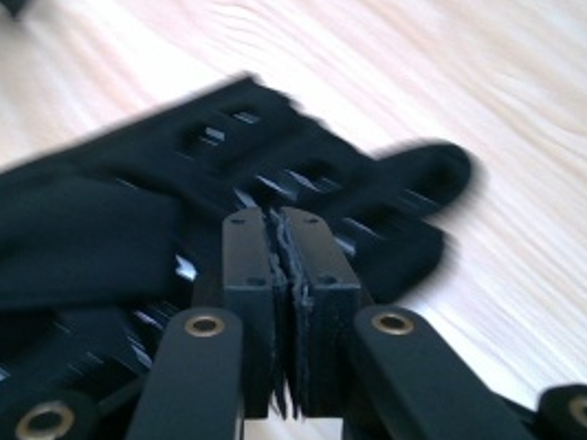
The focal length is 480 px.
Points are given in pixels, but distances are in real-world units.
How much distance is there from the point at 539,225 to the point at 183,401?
0.15m

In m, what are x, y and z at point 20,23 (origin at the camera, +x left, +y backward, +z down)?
(0.118, -0.191, -0.086)

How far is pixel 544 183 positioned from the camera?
0.601ft

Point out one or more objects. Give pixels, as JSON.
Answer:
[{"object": "glove", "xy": [40, 269]}]

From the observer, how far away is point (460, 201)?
174 millimetres

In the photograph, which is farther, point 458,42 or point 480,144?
point 458,42

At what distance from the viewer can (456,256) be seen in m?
0.16

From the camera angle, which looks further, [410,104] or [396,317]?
[410,104]

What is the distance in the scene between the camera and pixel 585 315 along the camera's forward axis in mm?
160

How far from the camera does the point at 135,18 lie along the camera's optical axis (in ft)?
0.66

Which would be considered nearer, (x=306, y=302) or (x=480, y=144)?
(x=306, y=302)

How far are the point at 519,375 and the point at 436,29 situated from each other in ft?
0.48

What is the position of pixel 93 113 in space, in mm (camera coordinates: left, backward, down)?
(76, -172, -41)

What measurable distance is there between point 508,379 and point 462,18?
0.16m

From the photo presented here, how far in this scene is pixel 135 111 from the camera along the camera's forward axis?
6.91 inches

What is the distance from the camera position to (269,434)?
129 millimetres

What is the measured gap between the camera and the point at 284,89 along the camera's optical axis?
190 mm
